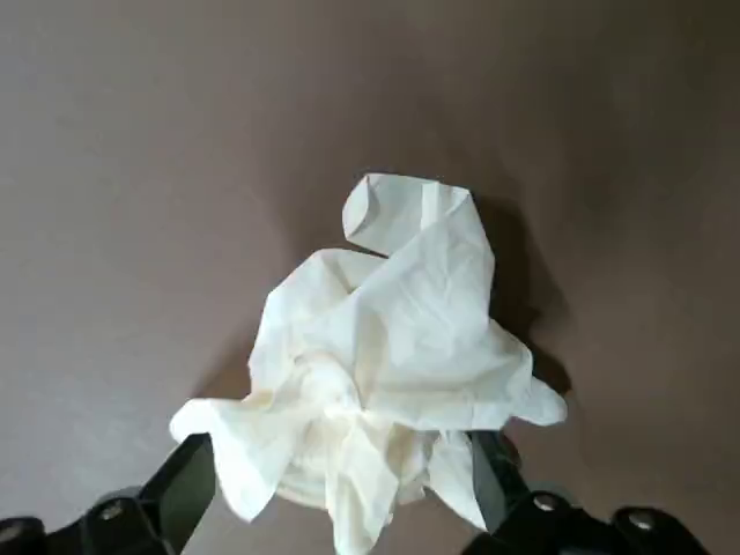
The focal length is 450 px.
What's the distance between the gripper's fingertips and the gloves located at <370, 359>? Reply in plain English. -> The gap from the gripper tips to the gloves located at <370, 359> is around 29 mm.
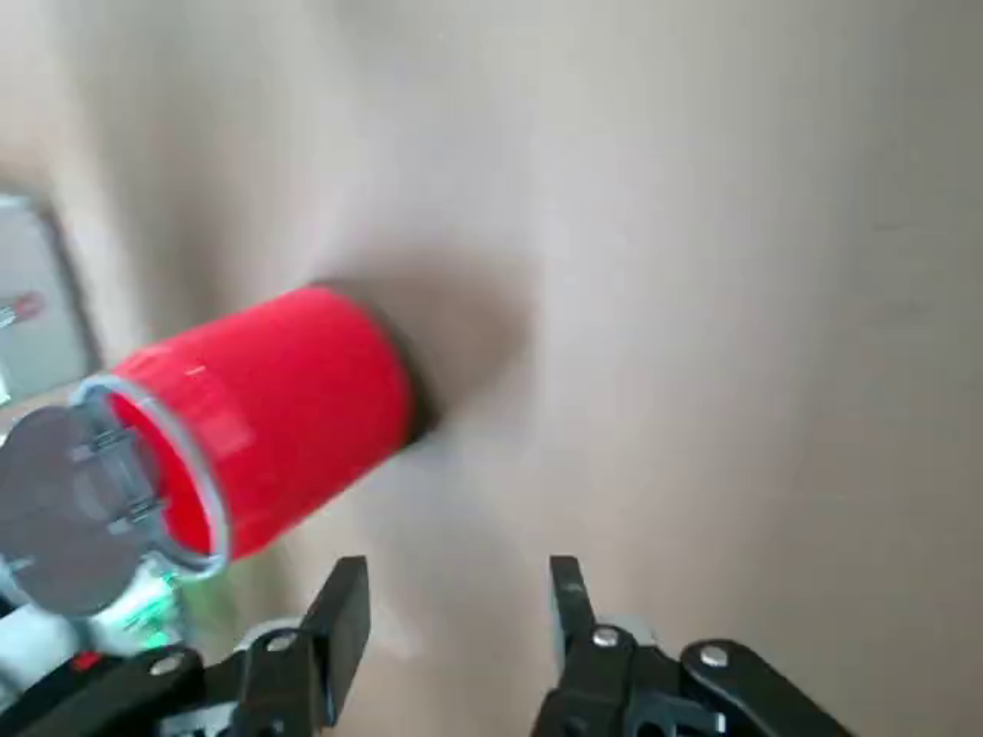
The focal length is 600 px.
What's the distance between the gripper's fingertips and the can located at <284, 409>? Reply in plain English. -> The gap from the gripper tips to the can located at <284, 409> is around 310 mm.
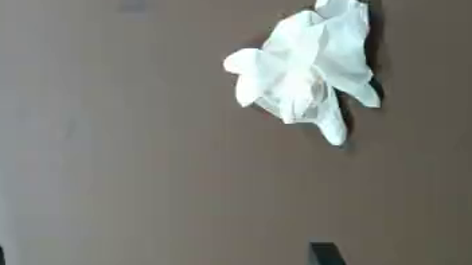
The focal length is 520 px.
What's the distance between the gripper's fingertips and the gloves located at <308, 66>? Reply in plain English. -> The gap from the gripper tips to the gloves located at <308, 66> is around 378 mm.
